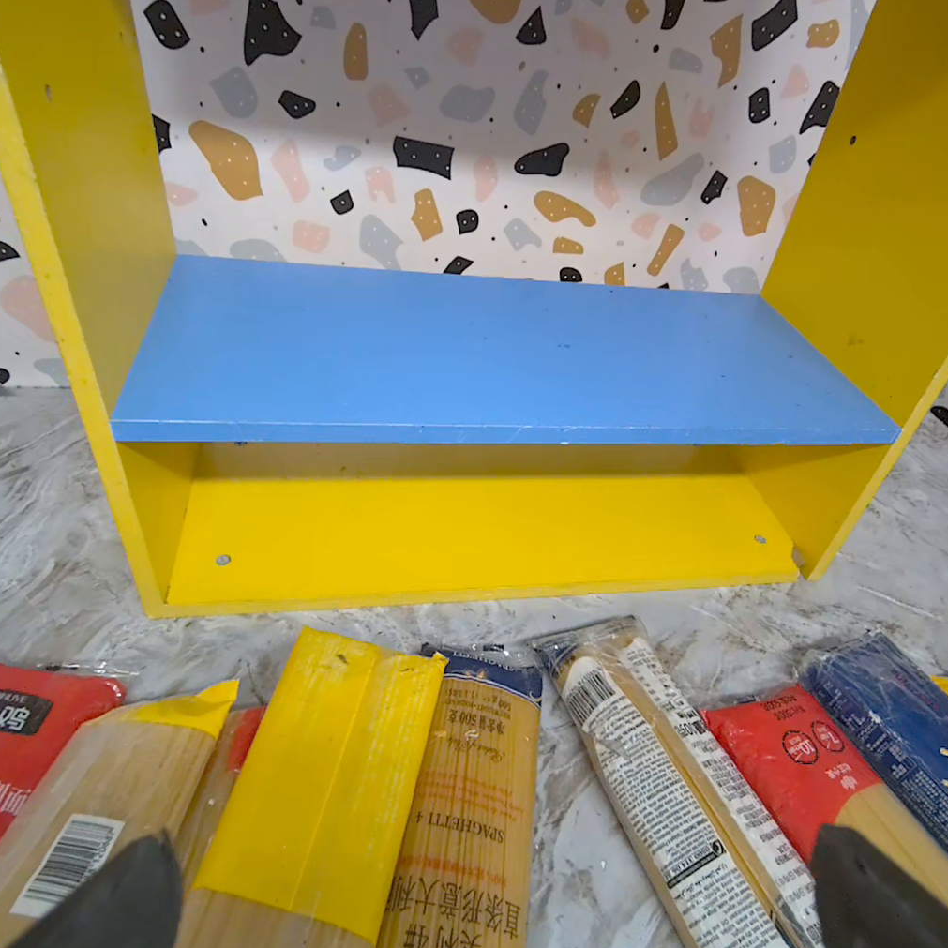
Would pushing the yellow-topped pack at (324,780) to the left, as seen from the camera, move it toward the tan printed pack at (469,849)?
no
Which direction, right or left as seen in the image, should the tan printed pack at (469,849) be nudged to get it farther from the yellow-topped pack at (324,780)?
right
